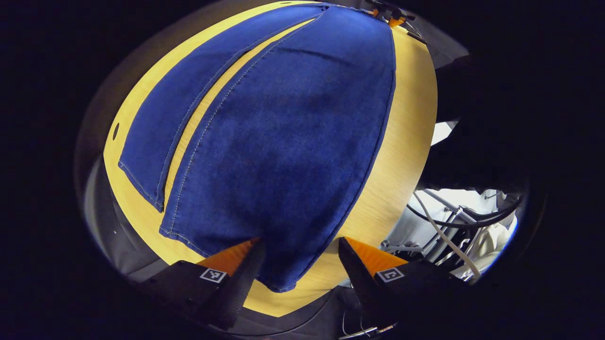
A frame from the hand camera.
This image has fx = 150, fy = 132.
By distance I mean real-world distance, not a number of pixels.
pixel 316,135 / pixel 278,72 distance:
9 cm
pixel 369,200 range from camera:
13 cm
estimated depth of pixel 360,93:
13 cm
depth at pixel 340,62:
13 cm
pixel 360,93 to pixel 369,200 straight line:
12 cm
